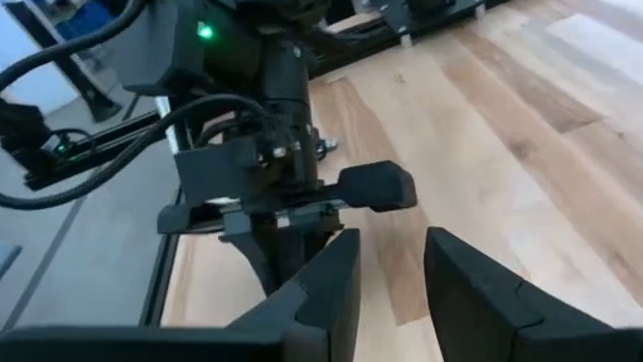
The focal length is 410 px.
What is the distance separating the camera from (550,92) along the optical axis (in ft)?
1.234

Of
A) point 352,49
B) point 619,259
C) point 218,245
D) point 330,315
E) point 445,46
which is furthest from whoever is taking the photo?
point 352,49

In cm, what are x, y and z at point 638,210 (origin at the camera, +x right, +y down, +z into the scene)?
(21.1, 1.9, 25.6)

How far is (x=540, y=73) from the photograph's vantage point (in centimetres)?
40.4

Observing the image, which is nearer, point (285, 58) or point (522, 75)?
point (285, 58)

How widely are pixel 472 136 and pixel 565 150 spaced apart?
0.082 m

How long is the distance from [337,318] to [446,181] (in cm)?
30.0

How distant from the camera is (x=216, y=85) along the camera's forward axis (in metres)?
0.247

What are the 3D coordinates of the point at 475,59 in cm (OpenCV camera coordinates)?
(18.4, -14.4, 47.3)

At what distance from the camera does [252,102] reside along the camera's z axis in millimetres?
250

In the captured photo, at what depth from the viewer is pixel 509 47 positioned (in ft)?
1.527

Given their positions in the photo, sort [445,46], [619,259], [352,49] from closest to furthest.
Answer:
[619,259]
[445,46]
[352,49]

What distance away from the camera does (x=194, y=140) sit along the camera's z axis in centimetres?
26.5

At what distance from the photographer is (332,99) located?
0.533 m

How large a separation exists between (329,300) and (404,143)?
35.4 cm

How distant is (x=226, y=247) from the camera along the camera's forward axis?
39.1cm

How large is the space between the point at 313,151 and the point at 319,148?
0.156 m

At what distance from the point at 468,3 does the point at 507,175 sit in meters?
0.329

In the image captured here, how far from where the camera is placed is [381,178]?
24.8cm

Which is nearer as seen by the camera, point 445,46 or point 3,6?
point 445,46

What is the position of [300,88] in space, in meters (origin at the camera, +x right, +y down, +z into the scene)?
(-0.014, -0.064, 0.286)

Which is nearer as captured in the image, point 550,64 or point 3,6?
point 550,64

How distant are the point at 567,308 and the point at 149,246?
1.443ft
